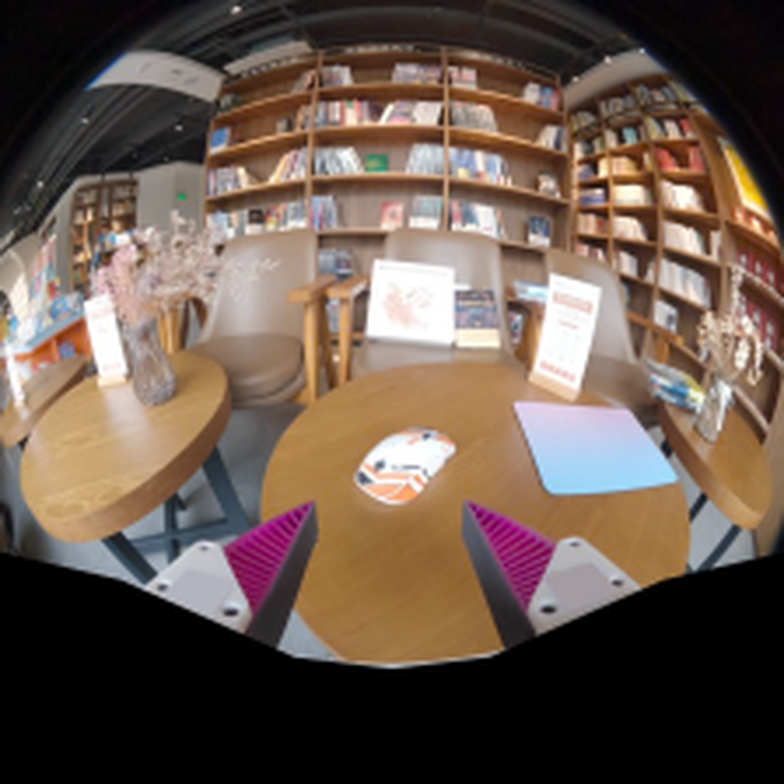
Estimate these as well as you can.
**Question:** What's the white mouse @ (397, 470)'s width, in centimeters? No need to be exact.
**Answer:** 6 cm

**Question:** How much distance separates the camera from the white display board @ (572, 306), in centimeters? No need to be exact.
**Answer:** 45 cm

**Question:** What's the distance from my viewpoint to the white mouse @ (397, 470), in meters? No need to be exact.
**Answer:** 0.30 m

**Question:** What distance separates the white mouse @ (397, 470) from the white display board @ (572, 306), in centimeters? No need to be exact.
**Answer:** 41 cm

